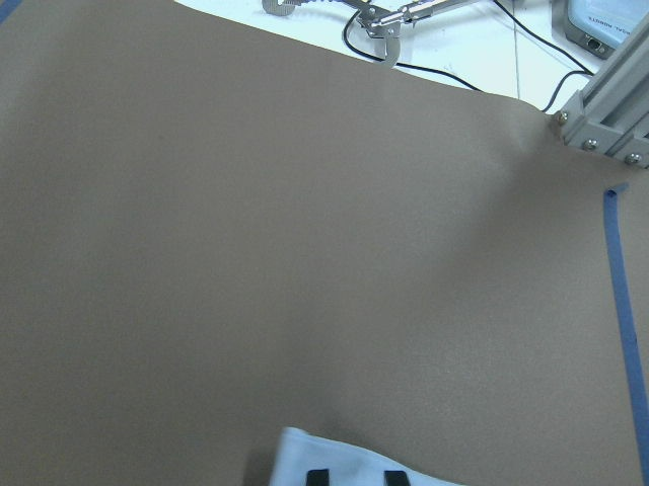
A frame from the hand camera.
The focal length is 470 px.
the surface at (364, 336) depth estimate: 22.9 cm
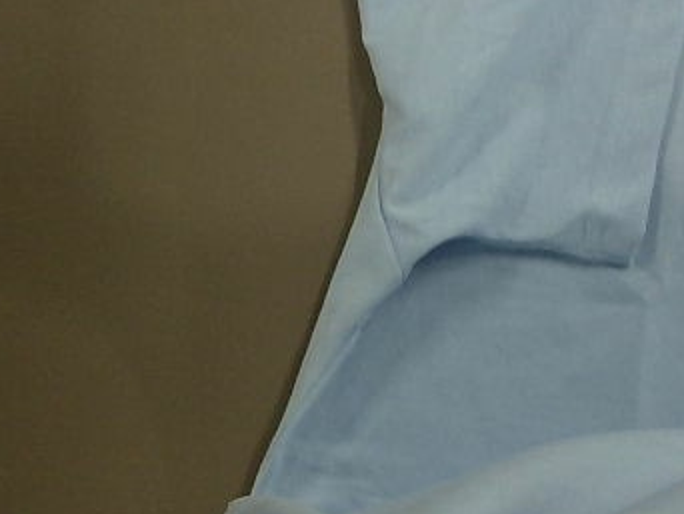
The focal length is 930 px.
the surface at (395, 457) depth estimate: 33.6 cm
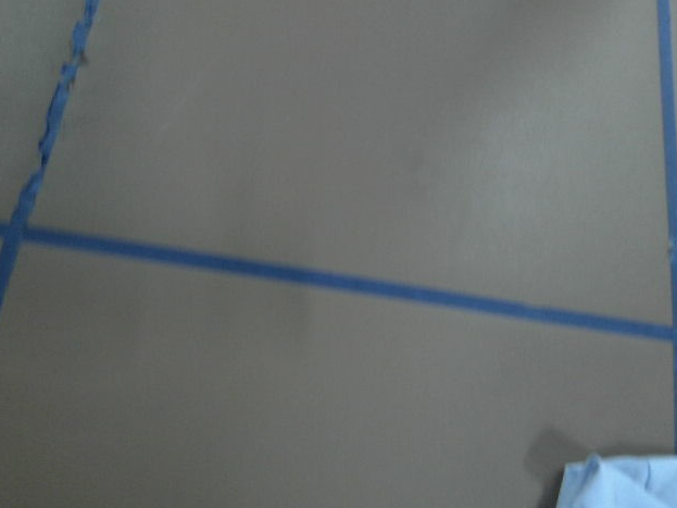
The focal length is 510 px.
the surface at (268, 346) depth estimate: 28.7 cm
